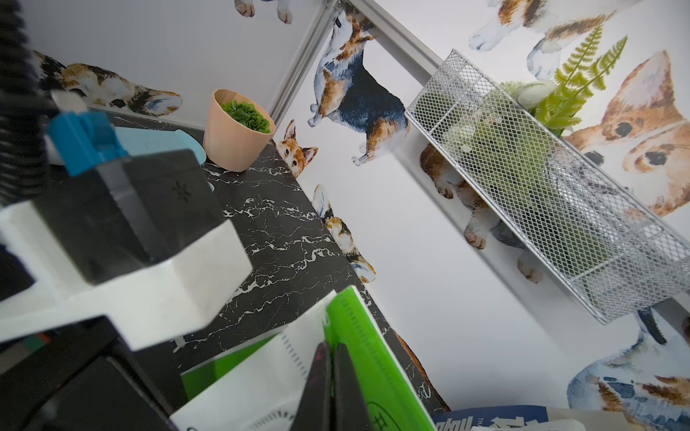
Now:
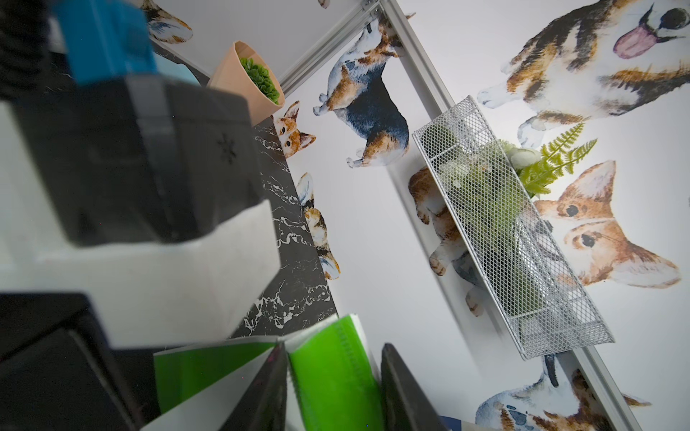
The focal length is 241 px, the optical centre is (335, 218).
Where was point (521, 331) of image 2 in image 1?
[591, 291]
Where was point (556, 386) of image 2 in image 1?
[664, 343]
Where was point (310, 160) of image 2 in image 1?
[318, 171]
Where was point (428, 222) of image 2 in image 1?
[452, 196]
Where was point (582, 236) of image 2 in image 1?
[647, 155]
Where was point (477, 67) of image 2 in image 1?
[459, 13]
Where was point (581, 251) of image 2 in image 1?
[650, 173]
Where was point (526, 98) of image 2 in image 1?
[527, 23]
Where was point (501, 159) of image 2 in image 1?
[508, 105]
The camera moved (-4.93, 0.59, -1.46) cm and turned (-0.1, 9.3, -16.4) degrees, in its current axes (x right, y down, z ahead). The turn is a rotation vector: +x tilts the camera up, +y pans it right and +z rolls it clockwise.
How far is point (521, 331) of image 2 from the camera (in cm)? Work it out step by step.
In image 1: (591, 291)
Lens distortion: small, but non-square pixels can throw off triangulation
Estimated depth: about 36.0 cm
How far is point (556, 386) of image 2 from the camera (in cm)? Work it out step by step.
In image 1: (664, 343)
Lens distortion: small, but non-square pixels can throw off triangulation
Estimated depth: about 43.0 cm
